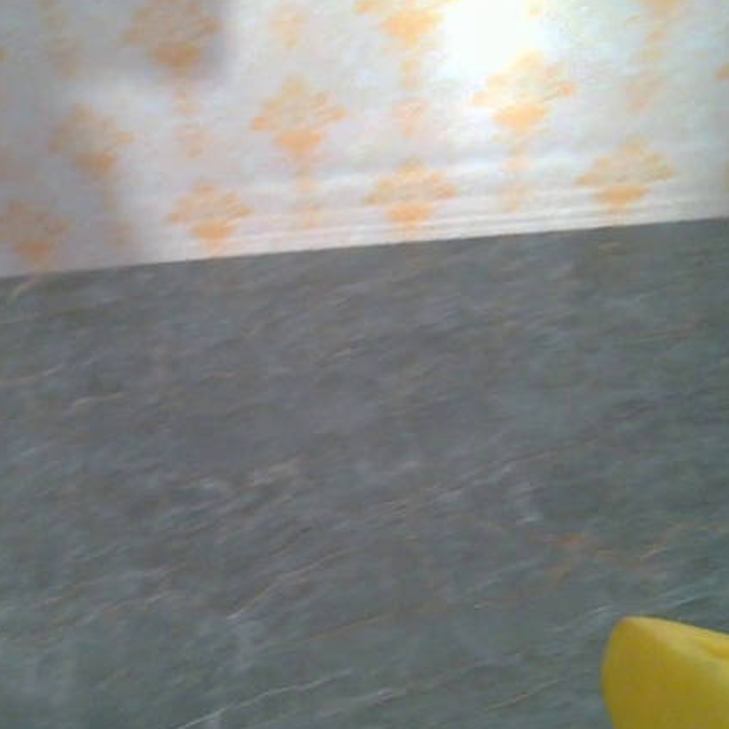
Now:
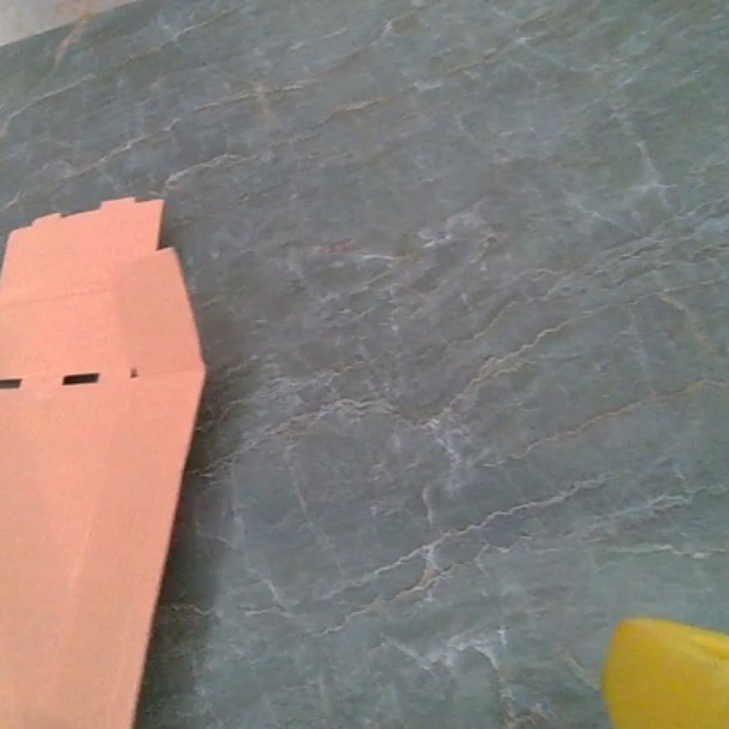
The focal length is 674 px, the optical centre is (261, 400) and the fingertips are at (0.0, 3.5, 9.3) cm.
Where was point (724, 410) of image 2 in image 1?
[437, 628]
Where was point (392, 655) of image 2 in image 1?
out of view
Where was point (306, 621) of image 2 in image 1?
out of view
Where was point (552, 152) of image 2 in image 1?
[352, 431]
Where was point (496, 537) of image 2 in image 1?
[264, 711]
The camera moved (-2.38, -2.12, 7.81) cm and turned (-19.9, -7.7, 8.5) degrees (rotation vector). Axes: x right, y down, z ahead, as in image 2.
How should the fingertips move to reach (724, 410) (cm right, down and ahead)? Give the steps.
Same point in image 1: (437, 628)
Lens distortion: small
Corrected for the turn = (437, 628) rotated by (19.9, 7.7, -8.5) degrees = (542, 356)
Disparity in x = 542 - 724 = -182 px
Pixels from centre = 542 - 261 = 281 px
Depth = (focal length * move right - pixels from centre * move ahead) / disparity = (674 * (-2.38) - 281 * 7.81) / (-182) = (-1604.12 - 2194.61) / (-182) = -3798.73 / (-182) = 20.9 cm
Right of the camera ≈ 14.6 cm
Down from the camera ≈ 0.3 cm
Offset = (right, down, depth) - fingertips = (14.6, 0.3, 20.9) - (0.0, 3.5, 9.3) = (14.6, -3.2, 11.6) cm
Between the fingers? no
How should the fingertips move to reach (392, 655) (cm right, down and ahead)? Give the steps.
Same point in image 1: out of view, so can't triangulate
Estimated depth ≈ 20.9 cm
Right of the camera = (x - centre x) * depth / focal length = (392 - 261) * 20.9 / 674 = 4.1 cm
Down from the camera = (y - centre y) * depth / focal length = (655 - 400) * 20.9 / 674 = 7.9 cm
Offset = (right, down, depth) - fingertips = (4.1, 7.9, 20.9) - (0.0, 3.5, 9.3) = (4.1, 4.4, 11.6) cm
Between the fingers? no
